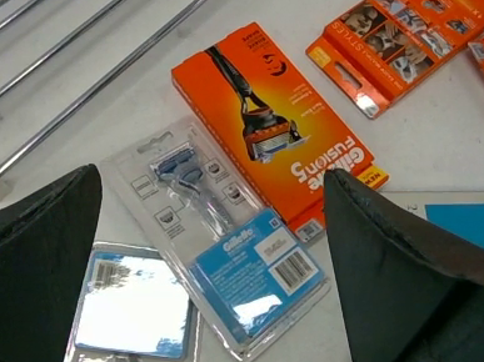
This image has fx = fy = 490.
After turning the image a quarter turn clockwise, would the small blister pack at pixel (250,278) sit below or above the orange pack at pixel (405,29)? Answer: above
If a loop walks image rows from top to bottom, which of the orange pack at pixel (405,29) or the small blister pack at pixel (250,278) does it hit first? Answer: the orange pack
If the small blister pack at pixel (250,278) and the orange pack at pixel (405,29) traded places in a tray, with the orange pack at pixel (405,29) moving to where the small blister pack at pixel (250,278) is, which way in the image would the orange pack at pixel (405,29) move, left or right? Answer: left
